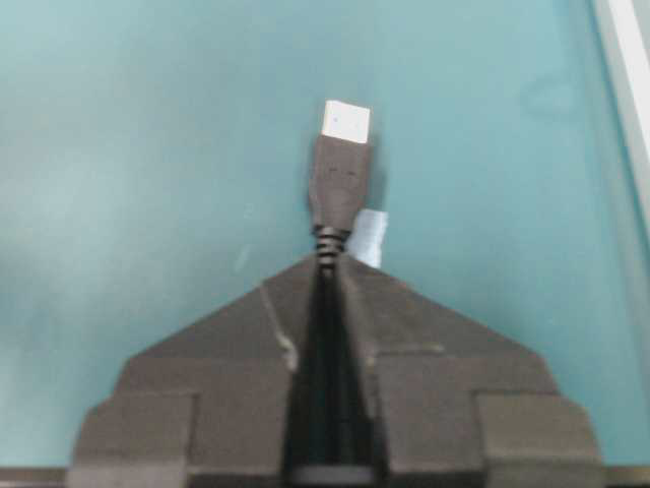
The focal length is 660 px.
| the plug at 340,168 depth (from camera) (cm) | 17 |
